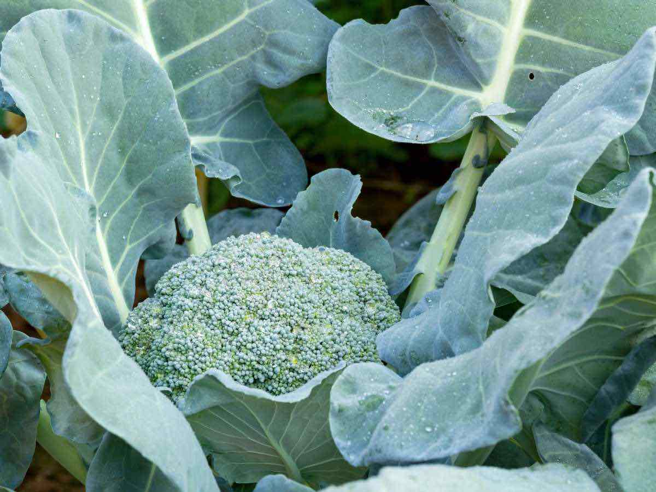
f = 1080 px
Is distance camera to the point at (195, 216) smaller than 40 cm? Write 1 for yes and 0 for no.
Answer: 0
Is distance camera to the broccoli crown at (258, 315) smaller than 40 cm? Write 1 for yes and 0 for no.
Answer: 0
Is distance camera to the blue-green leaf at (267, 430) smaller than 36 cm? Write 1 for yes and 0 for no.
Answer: 0
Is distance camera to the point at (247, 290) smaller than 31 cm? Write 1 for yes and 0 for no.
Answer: 0
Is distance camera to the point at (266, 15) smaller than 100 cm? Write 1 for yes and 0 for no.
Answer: 1
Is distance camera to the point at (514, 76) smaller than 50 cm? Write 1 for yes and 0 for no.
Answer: 0
